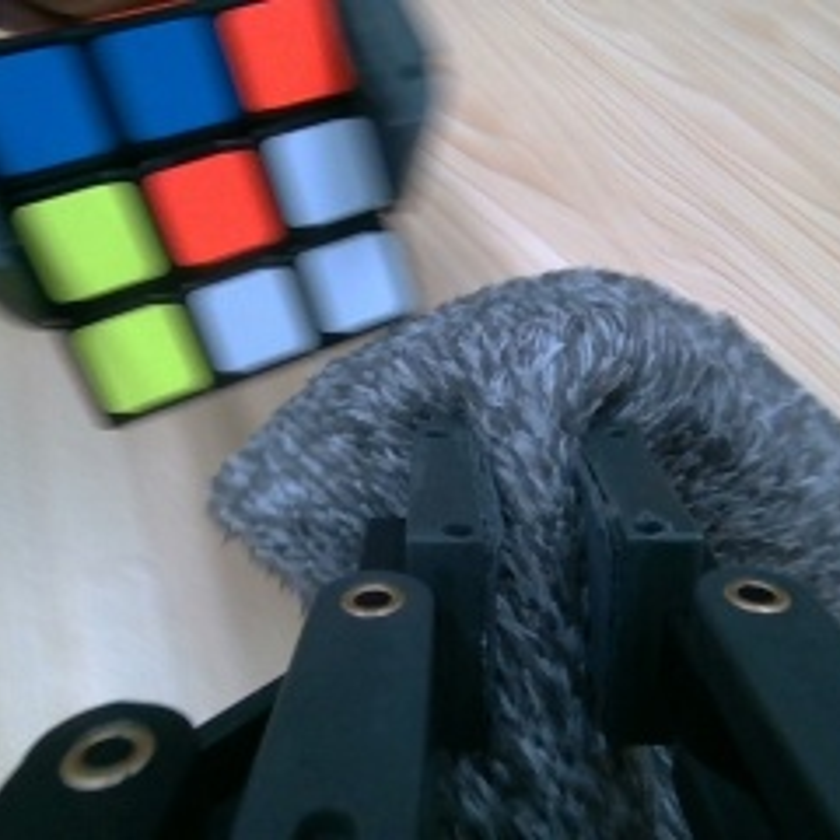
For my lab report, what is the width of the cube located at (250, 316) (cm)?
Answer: ~1.7 centimeters
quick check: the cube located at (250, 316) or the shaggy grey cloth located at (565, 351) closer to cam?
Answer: the shaggy grey cloth
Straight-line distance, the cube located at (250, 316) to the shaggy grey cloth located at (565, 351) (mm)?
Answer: ~58 millimeters
